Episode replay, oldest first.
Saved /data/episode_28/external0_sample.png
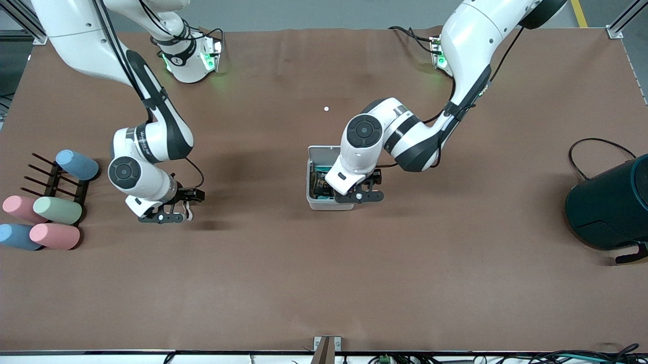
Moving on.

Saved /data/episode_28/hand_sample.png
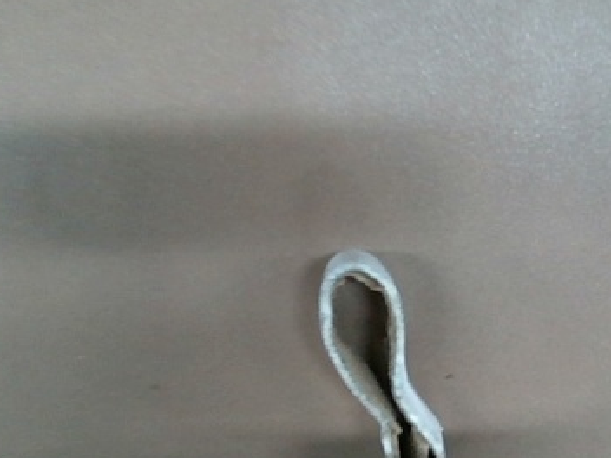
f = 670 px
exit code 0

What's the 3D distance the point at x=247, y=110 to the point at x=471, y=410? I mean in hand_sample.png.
9.8 centimetres
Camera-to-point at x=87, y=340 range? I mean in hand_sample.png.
18.2 centimetres
